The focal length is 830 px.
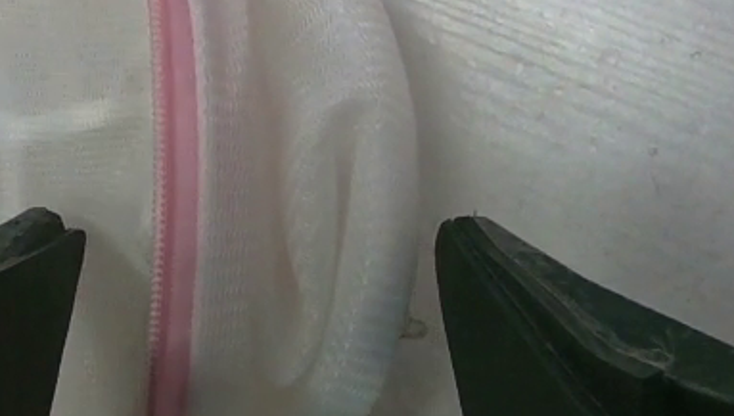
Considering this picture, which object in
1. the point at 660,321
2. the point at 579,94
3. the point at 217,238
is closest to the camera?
the point at 660,321

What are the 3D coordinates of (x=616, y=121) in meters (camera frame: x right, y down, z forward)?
(0.048, -0.017, 0.166)

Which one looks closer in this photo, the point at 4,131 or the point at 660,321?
the point at 660,321

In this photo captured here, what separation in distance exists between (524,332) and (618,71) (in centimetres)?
8.1

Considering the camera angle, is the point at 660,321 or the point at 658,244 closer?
the point at 660,321

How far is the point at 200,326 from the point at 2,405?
0.147 ft

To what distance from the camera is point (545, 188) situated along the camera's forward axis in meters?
0.17

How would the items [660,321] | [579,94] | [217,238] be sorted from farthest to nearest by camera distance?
1. [579,94]
2. [217,238]
3. [660,321]

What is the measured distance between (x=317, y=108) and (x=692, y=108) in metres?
0.07

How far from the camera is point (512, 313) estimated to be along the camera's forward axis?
0.351ft

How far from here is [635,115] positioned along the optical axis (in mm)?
166

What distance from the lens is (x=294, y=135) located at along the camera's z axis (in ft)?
0.56

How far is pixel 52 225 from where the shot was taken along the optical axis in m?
0.13

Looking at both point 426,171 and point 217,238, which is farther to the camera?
point 426,171

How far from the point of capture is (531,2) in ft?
0.56

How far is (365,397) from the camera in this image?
0.586ft

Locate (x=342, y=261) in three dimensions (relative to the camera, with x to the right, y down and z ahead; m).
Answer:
(-0.006, 0.011, 0.172)

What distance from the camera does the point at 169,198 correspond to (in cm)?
14.6

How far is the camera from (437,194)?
175 millimetres

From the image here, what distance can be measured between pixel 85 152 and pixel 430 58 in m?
0.07

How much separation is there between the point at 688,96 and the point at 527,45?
0.03 m

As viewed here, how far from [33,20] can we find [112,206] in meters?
0.04

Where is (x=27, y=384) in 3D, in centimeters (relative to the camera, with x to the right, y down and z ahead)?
(-4.9, 2.5, 11.7)
